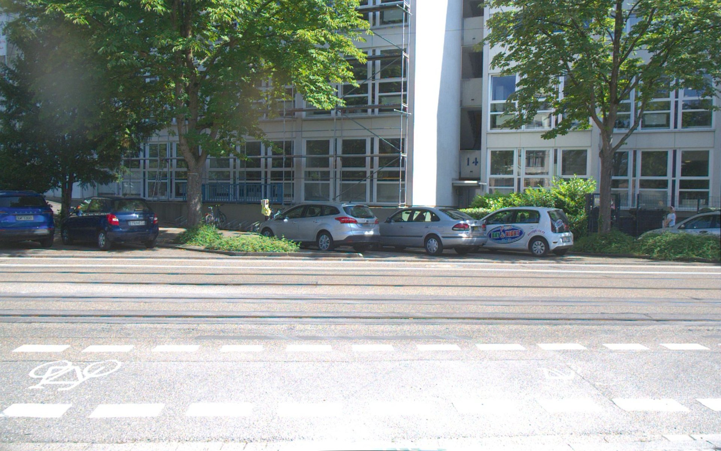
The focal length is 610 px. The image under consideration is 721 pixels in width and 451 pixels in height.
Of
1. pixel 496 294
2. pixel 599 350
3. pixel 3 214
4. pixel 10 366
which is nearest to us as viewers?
pixel 10 366

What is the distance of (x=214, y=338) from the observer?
7.01 m

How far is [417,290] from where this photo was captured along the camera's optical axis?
10470 millimetres

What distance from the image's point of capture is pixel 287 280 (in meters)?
11.6

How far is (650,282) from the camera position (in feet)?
39.9

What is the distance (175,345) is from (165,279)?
5254mm

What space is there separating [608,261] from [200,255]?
11.4 metres

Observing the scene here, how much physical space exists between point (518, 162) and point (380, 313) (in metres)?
30.0

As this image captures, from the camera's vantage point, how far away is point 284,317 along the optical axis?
8.13 m

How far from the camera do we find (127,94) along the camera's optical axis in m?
21.1

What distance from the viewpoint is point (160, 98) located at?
2219 centimetres

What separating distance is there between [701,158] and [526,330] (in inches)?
1132

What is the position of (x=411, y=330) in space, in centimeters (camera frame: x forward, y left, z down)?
(746, -55, 127)

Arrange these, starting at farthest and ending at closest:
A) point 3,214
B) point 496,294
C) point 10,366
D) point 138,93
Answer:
point 138,93
point 3,214
point 496,294
point 10,366

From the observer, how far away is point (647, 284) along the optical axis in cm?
1185

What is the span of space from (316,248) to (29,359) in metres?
13.7

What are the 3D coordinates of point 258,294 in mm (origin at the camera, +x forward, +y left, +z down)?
(9688, 1727, 1109)

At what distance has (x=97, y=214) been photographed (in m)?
17.7

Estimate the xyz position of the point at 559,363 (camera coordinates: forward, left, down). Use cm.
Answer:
(603, -192, 134)

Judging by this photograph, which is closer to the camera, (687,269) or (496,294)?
(496,294)

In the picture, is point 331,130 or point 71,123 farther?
point 331,130

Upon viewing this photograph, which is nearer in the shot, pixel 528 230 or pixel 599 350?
pixel 599 350

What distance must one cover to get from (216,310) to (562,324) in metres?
4.68
